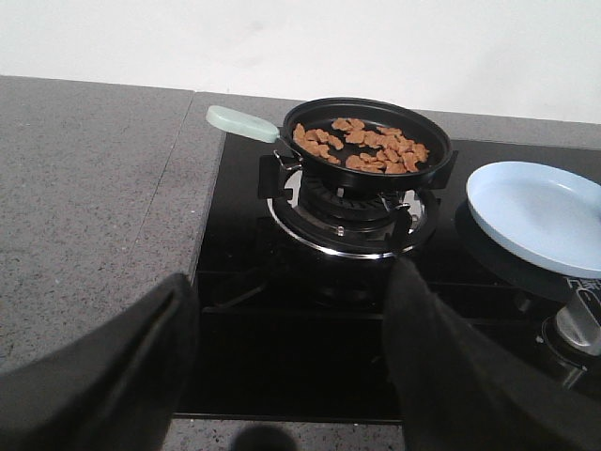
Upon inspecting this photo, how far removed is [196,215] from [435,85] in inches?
17.45

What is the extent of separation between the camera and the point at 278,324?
361 millimetres

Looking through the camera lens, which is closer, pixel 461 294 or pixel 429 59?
pixel 461 294

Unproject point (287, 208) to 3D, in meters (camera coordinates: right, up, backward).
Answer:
(-0.013, -0.003, -0.457)

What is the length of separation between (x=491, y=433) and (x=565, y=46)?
0.756 meters

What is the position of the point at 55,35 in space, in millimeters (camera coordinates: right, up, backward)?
(-340, 235, -644)

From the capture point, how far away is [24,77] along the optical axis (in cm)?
67.9

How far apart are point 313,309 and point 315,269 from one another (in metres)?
0.047

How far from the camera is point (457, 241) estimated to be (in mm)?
468

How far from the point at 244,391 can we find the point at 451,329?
258mm

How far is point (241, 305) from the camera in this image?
1.226ft

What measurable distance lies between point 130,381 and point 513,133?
0.711m

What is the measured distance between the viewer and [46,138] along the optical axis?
55.2 cm

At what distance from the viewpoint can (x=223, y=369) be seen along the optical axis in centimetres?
32.6

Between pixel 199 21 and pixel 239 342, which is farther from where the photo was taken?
pixel 199 21

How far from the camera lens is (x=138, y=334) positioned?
8.6cm

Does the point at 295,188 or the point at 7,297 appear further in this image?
the point at 295,188

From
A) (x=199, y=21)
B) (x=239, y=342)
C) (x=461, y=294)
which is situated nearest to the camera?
(x=239, y=342)

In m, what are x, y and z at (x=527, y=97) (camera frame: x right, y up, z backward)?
(0.356, 0.169, -0.732)

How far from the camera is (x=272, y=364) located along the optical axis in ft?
1.092

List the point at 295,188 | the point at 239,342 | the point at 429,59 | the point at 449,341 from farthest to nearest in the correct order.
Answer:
the point at 429,59 → the point at 295,188 → the point at 239,342 → the point at 449,341

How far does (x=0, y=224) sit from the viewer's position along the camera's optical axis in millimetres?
428

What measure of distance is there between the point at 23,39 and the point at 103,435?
72.3 cm
